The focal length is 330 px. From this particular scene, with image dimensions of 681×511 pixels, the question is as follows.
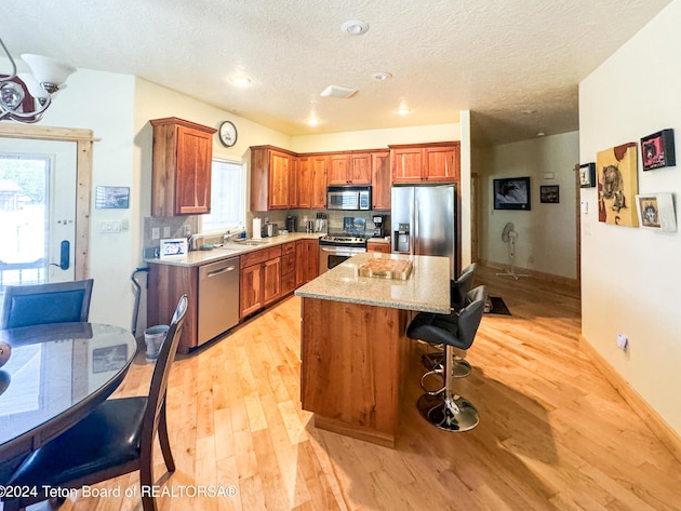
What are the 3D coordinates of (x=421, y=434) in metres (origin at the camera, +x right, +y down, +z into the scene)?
(0.51, 1.14, 2.07)

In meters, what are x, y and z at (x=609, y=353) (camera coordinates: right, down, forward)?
(2.33, 0.85, 2.83)

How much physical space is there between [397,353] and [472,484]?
74 centimetres

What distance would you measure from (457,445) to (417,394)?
566 mm

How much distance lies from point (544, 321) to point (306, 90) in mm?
4020

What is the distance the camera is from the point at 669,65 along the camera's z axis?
2.04 meters

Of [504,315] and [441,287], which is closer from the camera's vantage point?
[441,287]

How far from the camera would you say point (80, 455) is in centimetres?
126

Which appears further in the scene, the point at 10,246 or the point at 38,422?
the point at 10,246

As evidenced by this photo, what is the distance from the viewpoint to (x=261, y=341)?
3523mm

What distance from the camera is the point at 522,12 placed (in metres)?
2.20

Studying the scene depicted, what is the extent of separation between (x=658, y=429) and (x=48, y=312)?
12.7ft

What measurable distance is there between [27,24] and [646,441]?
5.02m

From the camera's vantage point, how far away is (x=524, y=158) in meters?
6.60

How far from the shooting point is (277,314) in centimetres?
442

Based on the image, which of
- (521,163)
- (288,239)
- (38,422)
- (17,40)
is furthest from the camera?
(521,163)

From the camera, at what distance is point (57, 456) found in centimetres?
125

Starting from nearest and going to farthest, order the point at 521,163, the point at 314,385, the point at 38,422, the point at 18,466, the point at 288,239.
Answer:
the point at 38,422, the point at 18,466, the point at 314,385, the point at 288,239, the point at 521,163

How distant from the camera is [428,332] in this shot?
81.1 inches

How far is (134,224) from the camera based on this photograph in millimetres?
3283

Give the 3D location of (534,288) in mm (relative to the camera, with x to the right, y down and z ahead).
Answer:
(3405, 591, 5729)

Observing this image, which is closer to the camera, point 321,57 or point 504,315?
point 321,57

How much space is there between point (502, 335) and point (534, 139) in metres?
4.61
